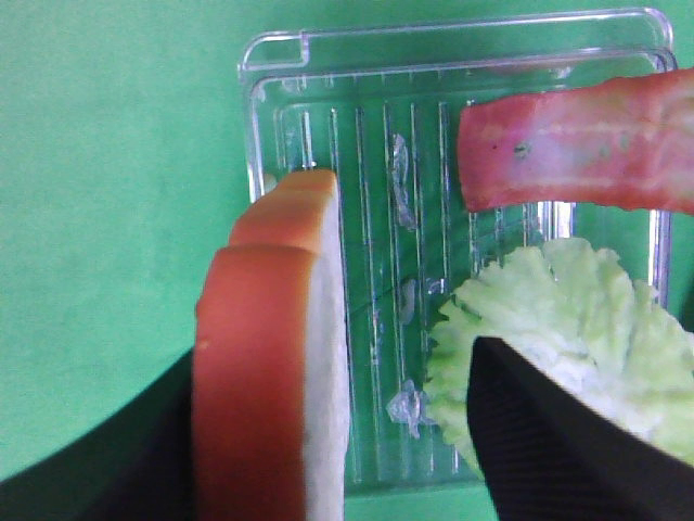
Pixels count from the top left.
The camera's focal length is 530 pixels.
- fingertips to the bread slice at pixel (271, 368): 1.4 in.
